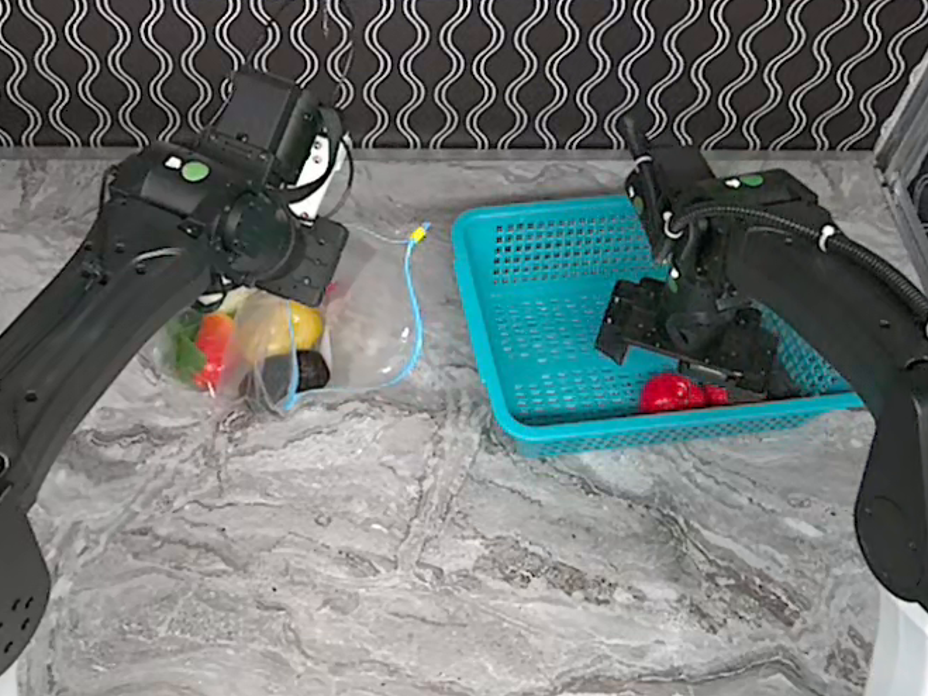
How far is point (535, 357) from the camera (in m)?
1.060
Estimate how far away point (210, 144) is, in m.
0.670
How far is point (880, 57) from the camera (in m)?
1.159
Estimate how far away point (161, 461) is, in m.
0.984
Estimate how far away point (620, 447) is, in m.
0.970
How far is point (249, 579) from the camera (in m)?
0.913
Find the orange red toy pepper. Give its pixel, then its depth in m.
(217, 348), 0.984 m
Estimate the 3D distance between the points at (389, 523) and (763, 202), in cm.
44.0
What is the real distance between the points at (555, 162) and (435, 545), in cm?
50.3
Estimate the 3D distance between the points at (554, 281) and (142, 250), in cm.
61.6
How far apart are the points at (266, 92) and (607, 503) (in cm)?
52.6
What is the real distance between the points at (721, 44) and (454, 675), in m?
0.727
